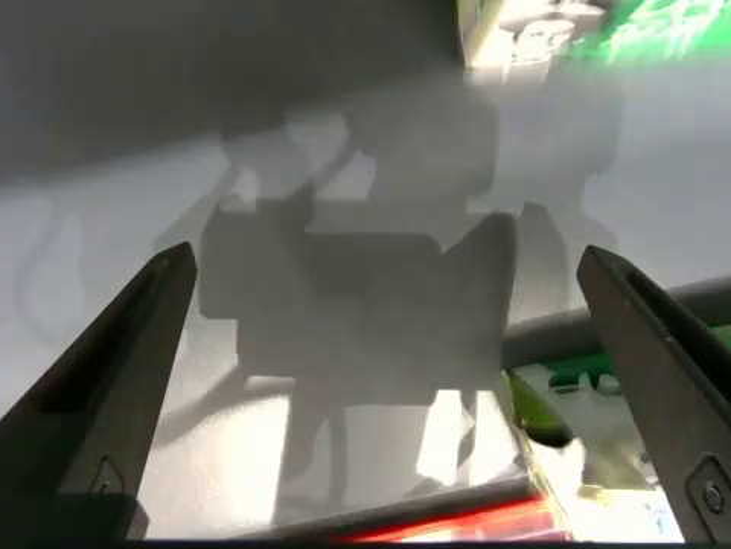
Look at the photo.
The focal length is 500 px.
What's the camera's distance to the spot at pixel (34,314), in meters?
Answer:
0.169 m, roughly.
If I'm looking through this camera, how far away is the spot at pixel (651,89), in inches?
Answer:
I'd say 6.5 in.
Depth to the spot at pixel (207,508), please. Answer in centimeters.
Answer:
Roughly 16.9 cm from the viewpoint.
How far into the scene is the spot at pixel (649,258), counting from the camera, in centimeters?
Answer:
It's roughly 16.9 cm from the lens.
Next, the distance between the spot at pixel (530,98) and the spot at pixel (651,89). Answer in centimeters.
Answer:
I'd say 3.9 cm.
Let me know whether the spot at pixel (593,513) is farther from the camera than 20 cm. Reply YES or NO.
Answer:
NO.
